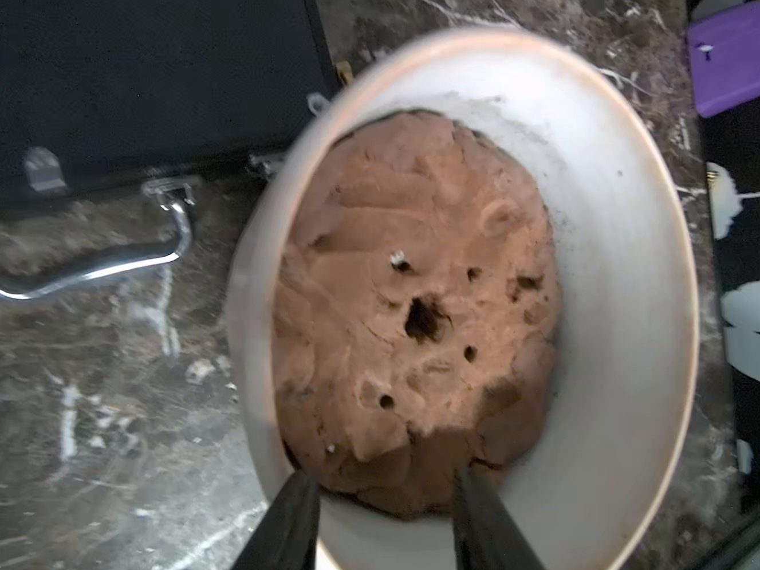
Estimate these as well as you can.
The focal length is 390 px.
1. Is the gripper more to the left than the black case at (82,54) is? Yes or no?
no
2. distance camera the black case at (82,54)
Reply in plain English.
The black case at (82,54) sits 6.9 in from the camera.
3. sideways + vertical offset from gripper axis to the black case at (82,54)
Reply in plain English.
Aligning the claw with the black case at (82,54) in the tool frame takes 5.4 in left and 3.6 in up.
